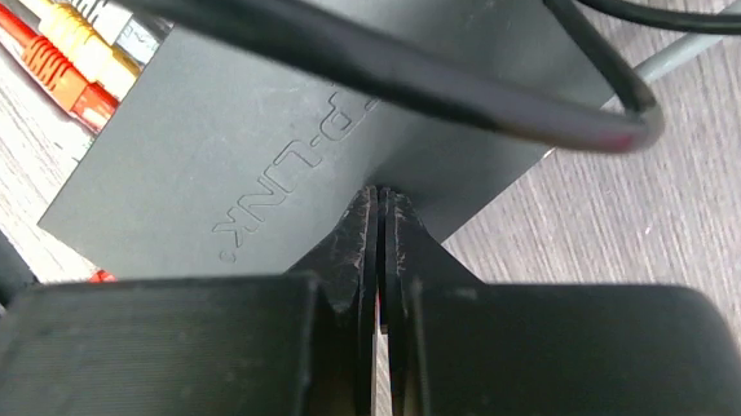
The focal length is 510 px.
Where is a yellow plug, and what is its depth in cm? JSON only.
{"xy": [65, 27], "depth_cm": 15.0}
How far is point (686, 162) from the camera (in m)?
0.174
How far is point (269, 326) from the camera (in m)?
0.033
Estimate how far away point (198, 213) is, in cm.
16.0
